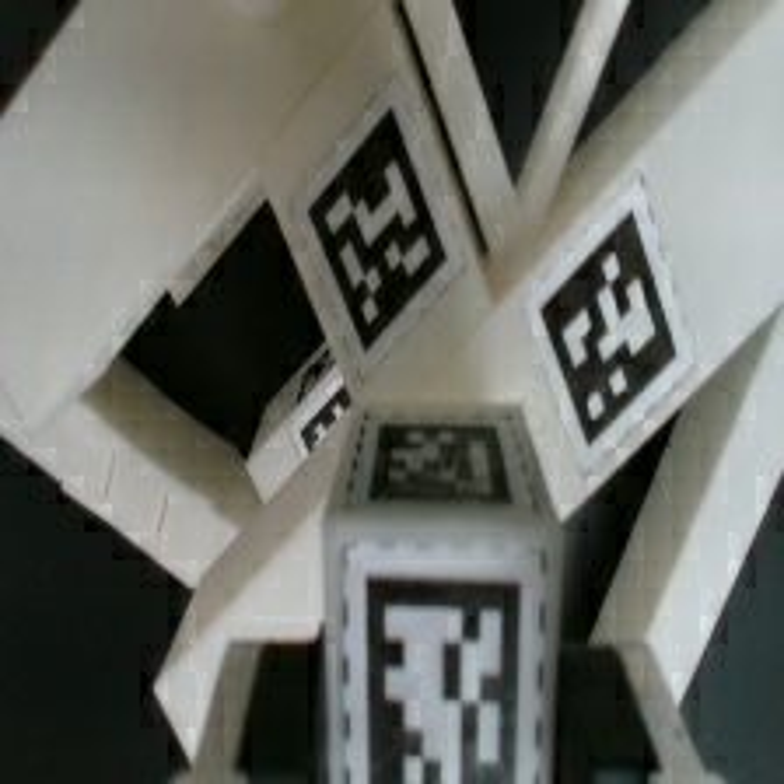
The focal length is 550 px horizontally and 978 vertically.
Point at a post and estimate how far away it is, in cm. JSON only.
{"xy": [439, 579], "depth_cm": 7.0}
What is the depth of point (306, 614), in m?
0.128
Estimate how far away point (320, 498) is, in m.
0.126
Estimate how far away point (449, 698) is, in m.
0.073
